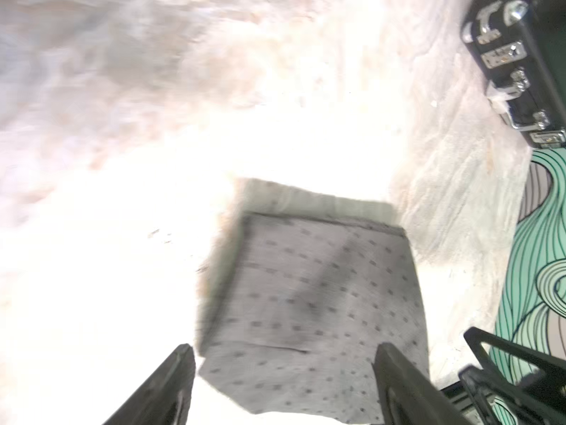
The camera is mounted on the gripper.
Query: Find the distance between the surface at <394, 300> and the camera.
A) 191 millimetres B) 299 millimetres
Result: B
Query: Guess how far the surface at <224, 270> is from the lens.
A) 232 millimetres B) 111 millimetres
Result: A
Query: Less than 200 millimetres from the camera: is that where the surface at <405, 207> is?
A) No B) Yes
Result: A
Query: Camera-to-surface at <137, 258> range?
A) 521 millimetres B) 323 millimetres C) 200 millimetres D) 124 millimetres
Result: C
Query: Depth to the surface at <90, 88>, please.
A) 82 millimetres B) 170 millimetres C) 39 millimetres
Result: B
Query: Estimate the camera's range to the surface at <415, 260>.
A) 536 millimetres B) 351 millimetres
Result: B
Query: What's the camera depth reading for the surface at <206, 87>?
A) 201 millimetres B) 60 millimetres C) 110 millimetres D) 32 millimetres
Result: A
